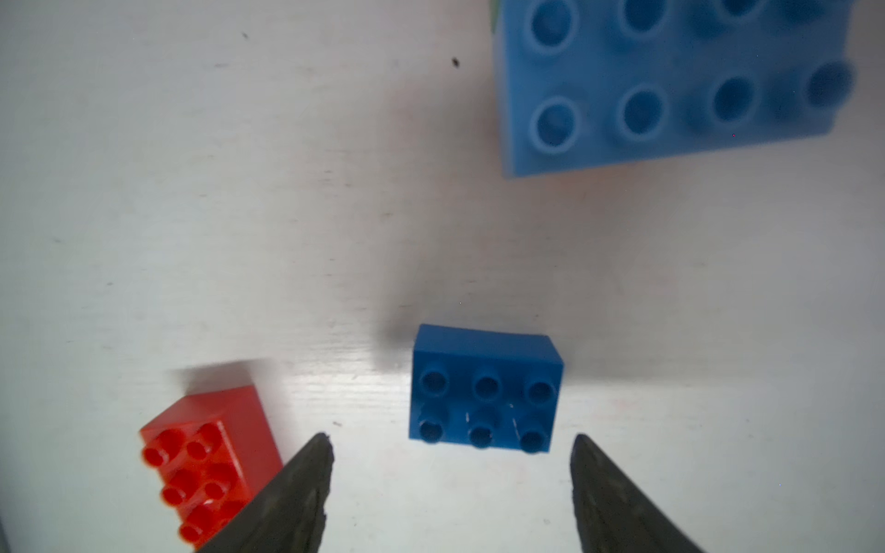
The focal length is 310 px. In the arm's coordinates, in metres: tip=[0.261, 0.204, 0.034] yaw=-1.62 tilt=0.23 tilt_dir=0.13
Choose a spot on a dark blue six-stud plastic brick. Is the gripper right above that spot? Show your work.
Dark blue six-stud plastic brick: at (483, 388)
Going straight down, the gripper lands at: (446, 435)
Offset right in the picture ≈ 0.011 m
Offset up in the picture ≈ 0.015 m
Picture right, in the arm's axes = (cos(yaw), sin(yaw)) = (cos(-1.62), sin(-1.62)) = (-0.049, -0.999)
Picture up, in the arm's axes = (-sin(yaw), cos(yaw)) = (0.999, -0.049)
Move = offset right · picture right + offset up · picture up = 0.011 · (-0.049, -0.999) + 0.015 · (0.999, -0.049) = (0.014, -0.012) m
Target = tip + move = (0.261, 0.204) + (0.014, -0.012) = (0.275, 0.192) m
Distance to move = √(0.014² + (-0.012)²) = 0.018 m
Lined up (within 0.02 m)? 0.018 < 0.02, so yes
